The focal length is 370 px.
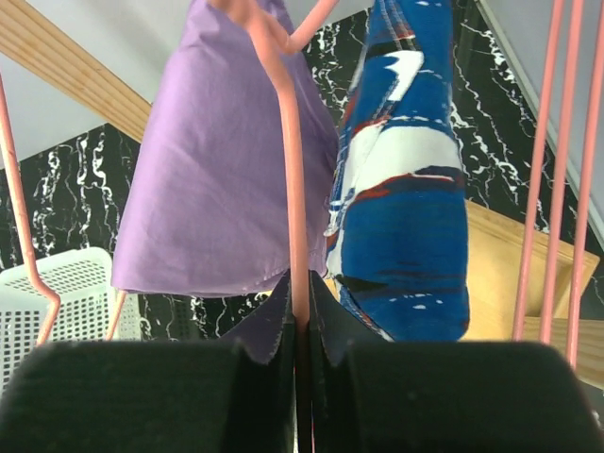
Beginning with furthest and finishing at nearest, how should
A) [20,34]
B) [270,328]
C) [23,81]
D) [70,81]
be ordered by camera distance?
[23,81], [70,81], [20,34], [270,328]

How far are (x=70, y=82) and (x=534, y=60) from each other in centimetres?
58.4

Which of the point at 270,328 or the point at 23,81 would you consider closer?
the point at 270,328

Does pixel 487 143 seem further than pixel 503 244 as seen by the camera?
Yes

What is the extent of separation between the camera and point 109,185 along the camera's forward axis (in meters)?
0.691

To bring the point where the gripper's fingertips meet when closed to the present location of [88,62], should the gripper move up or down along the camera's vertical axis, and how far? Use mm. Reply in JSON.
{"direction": "up", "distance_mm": 186}

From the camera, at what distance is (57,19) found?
0.504 metres

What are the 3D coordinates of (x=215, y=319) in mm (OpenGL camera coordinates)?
(-141, -139, -576)

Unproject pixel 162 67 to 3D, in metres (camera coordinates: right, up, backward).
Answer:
(-0.248, 0.283, -0.636)

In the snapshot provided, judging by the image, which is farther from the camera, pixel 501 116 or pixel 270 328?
pixel 501 116

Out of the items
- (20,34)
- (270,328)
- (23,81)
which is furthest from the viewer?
(23,81)

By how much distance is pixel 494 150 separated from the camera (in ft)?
1.714

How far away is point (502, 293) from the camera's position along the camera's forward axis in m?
0.475

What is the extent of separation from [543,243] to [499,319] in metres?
0.109

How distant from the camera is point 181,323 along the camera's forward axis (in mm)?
590

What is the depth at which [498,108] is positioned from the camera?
53.4 centimetres

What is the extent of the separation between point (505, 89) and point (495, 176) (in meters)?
0.138

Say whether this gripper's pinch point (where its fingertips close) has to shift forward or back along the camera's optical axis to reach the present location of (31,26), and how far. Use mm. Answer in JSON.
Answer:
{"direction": "forward", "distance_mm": 160}

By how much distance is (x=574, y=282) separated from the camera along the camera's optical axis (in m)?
0.406

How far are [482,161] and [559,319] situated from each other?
0.235 meters

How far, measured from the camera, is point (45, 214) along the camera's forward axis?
0.716 metres

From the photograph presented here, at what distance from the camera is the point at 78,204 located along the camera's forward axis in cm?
70.0

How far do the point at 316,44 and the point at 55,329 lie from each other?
682 mm

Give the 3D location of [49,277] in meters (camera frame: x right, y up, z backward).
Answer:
(-0.416, -0.077, -0.594)

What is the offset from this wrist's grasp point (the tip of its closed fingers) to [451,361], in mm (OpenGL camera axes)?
(15, 8, 117)

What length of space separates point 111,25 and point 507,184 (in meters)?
0.612

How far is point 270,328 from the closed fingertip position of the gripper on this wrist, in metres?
0.063
